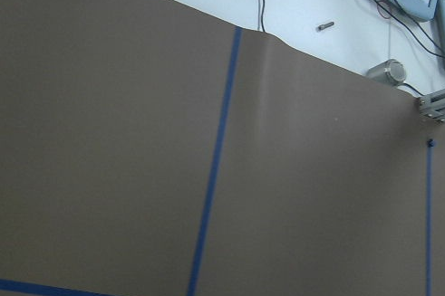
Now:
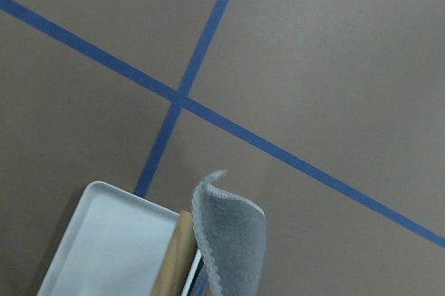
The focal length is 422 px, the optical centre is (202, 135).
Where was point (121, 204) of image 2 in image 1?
out of view
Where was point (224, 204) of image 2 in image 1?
out of view
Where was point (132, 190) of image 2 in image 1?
out of view
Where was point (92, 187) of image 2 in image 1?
out of view
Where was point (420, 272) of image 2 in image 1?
out of view
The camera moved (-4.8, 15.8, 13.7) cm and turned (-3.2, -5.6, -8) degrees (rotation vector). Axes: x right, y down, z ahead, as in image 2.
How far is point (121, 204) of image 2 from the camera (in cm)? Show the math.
Same point in image 1: out of view, so can't triangulate
Depth ≈ 32.8 cm
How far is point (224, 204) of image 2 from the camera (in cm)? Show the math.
Same point in image 1: out of view, so can't triangulate
Depth ≈ 18.8 cm
